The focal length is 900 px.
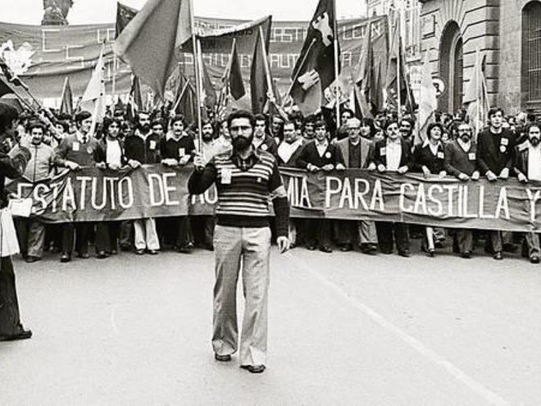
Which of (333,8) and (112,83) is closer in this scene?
(333,8)

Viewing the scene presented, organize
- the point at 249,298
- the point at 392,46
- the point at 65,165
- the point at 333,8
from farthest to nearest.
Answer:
the point at 392,46 → the point at 333,8 → the point at 65,165 → the point at 249,298

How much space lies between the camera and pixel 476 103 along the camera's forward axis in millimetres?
15638

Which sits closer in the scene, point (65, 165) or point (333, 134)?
point (65, 165)

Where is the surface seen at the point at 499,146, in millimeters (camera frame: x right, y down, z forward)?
(3188, -787, 12579)

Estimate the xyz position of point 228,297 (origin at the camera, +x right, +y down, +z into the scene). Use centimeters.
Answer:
(-32, 71, 675)

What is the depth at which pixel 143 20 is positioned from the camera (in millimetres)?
9901

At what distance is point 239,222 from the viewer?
6701 millimetres

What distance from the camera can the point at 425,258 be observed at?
1211 centimetres

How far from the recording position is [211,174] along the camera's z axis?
6867 mm

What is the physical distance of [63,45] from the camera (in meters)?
21.9

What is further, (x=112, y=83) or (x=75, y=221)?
(x=112, y=83)

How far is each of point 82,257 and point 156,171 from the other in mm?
1614

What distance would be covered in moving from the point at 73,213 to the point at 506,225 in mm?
5889

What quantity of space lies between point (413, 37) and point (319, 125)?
3497cm

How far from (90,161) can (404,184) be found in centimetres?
441

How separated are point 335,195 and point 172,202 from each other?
2319 millimetres

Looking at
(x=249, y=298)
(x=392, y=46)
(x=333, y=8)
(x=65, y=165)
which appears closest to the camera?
(x=249, y=298)

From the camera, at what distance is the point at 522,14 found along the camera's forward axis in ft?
82.7

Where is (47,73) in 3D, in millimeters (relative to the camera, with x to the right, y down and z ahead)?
(-5225, -3030, 21042)

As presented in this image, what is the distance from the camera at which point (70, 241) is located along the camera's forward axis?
12060mm

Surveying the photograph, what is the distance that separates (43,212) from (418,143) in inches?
213

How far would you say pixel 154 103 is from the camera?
82.2ft
